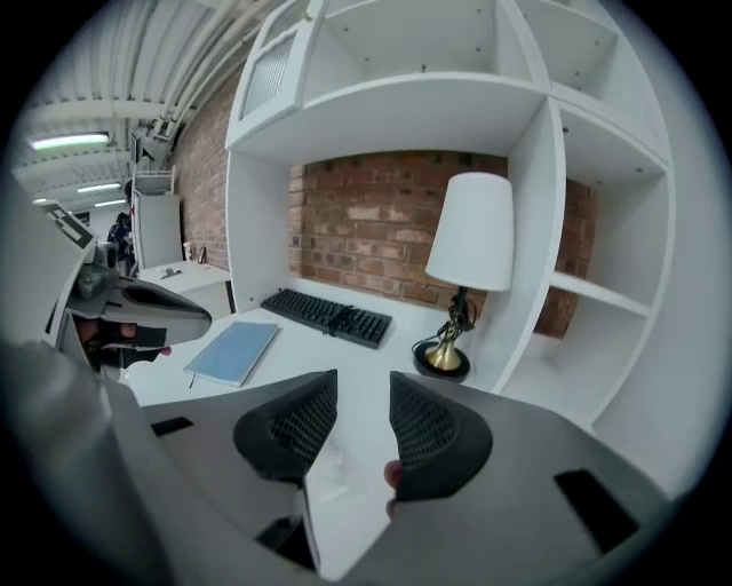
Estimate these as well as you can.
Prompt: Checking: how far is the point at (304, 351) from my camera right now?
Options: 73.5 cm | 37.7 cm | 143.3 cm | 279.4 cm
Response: 37.7 cm

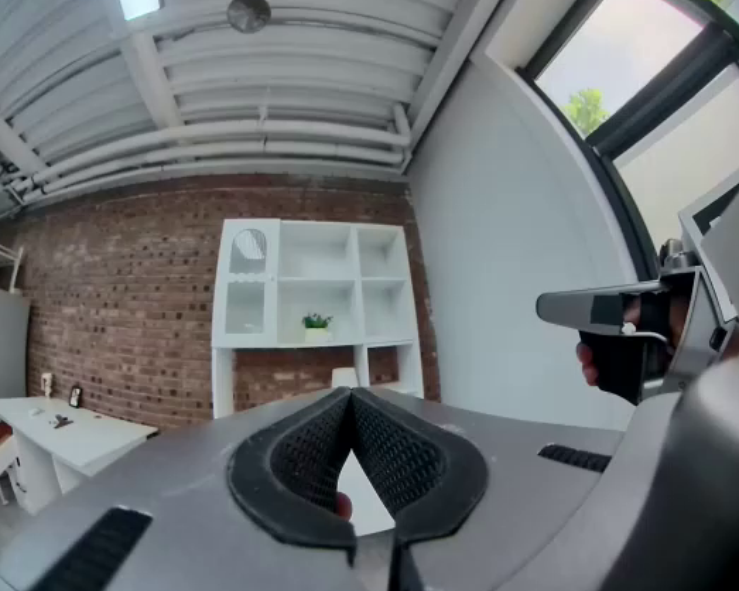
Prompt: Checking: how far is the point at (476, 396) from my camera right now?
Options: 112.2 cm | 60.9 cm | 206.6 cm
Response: 112.2 cm

